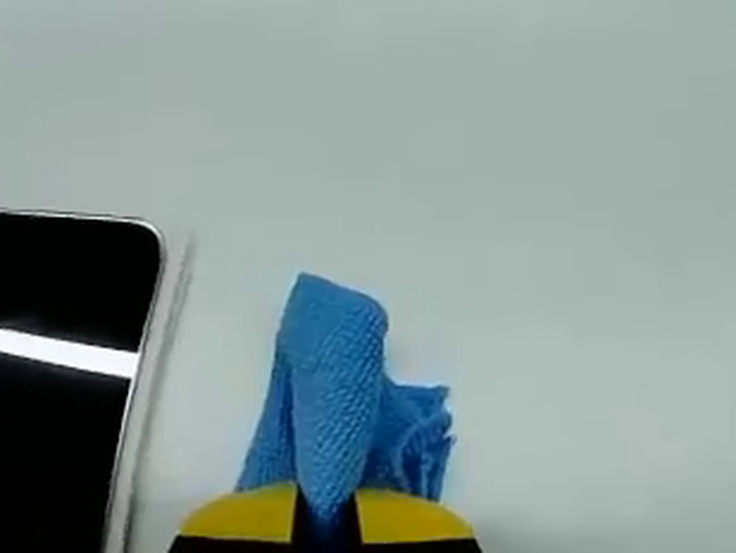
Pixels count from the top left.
Q1. Quick sanity check: pixel (680,530) more than 10 cm out from the camera? True or false?
A1. true

Q2. How much is the distance from the cleaning cloth seen at (346,418) to pixel (680,530)?
A2. It's about 11.6 cm.

Q3. Work out how far pixel (601,439) is from the camera's viewpoint.
A3. 13.1 cm or so.

Q4. quick check: the cleaning cloth seen at (346,418) or pixel (596,492) closer to cam?
A4. The cleaning cloth seen at (346,418).

Q5. Tell me which of pixel (182,463) and pixel (634,120) is more distant from the lens.
A5. Pixel (634,120), by depth.

Q6. So how far away from us is pixel (558,115) in this picture?
A6. It's about 17.6 cm away.

Q7. What is the Euclidean distance between pixel (558,115) and pixel (596,492)?
A7. That's roughly 13.2 cm.

